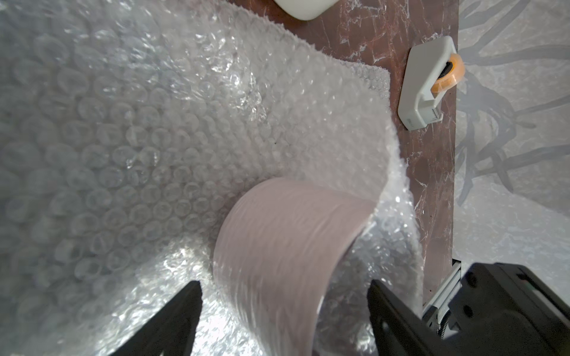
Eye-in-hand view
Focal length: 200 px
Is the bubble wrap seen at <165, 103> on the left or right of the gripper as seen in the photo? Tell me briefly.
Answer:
Going by the photo, left.
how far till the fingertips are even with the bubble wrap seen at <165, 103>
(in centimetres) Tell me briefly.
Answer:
6 cm more.
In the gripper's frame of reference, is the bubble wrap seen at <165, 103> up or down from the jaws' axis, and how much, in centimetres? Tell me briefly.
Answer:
Looks like 7 cm up.
